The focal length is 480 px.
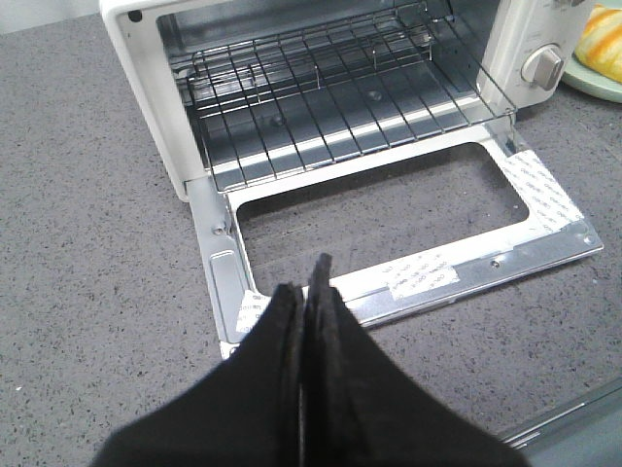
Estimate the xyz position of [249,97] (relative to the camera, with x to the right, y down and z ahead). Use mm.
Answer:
(-60, -110, 459)

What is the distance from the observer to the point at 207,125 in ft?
1.422

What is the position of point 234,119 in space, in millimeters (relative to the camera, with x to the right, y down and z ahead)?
(-71, -85, 439)

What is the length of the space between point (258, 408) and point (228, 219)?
12.42 inches

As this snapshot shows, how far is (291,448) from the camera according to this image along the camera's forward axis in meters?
0.072

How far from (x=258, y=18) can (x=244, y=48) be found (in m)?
0.031

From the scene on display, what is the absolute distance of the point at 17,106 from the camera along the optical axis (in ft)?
1.744

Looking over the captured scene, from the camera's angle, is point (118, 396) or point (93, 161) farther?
point (93, 161)

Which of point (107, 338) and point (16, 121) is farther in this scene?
point (16, 121)

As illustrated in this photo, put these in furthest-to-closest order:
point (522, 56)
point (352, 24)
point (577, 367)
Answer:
point (352, 24)
point (522, 56)
point (577, 367)

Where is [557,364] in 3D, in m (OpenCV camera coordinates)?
(0.171, 0.106, 0.335)

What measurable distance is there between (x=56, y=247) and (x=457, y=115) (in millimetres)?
370

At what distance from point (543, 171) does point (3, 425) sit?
44.0 centimetres

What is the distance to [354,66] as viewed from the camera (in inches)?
18.98

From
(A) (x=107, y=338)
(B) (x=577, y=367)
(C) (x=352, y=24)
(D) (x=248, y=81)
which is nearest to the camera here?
(B) (x=577, y=367)

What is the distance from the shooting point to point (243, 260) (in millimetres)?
353

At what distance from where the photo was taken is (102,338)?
36.2 cm

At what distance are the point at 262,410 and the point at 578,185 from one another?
1.446 ft

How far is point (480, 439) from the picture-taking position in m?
0.061

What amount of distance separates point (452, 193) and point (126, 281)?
0.950 feet

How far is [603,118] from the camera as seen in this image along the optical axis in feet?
1.570

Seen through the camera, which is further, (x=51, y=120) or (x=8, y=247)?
(x=51, y=120)

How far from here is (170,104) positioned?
1.071 ft
